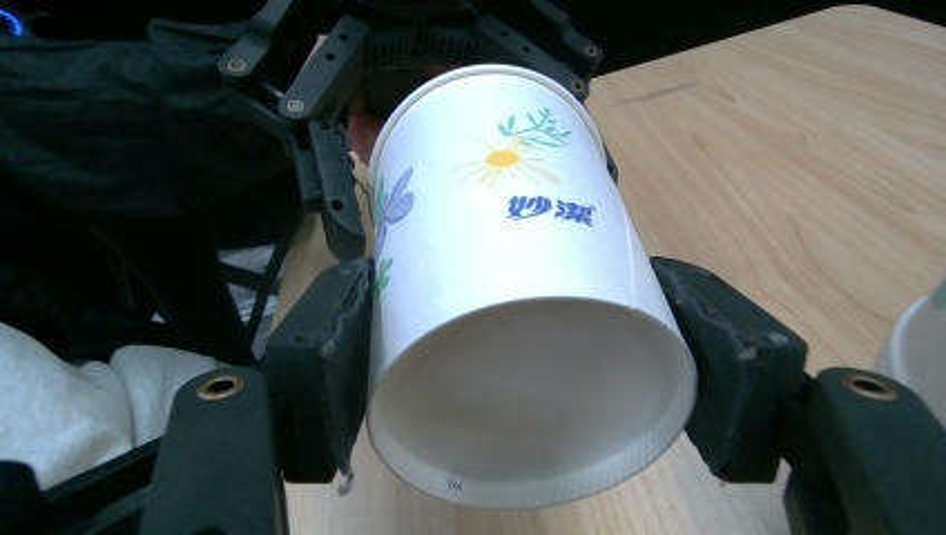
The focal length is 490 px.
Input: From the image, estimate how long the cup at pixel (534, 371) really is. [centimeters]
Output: It comes to about 8.9 centimeters.
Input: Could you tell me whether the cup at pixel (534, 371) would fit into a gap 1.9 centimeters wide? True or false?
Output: False
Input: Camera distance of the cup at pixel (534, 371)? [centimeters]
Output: Looks like 7.3 centimeters.
